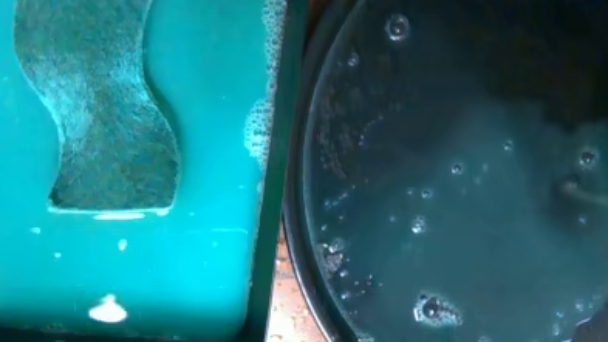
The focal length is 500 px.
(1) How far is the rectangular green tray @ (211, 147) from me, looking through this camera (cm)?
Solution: 28.1
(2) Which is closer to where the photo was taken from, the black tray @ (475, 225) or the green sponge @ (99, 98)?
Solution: green sponge
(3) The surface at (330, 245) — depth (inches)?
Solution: 11.9
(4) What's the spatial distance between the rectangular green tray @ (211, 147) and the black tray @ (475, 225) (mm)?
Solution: 171
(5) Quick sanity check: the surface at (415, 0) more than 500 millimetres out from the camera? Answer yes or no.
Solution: no
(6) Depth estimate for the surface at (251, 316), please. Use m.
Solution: 0.293
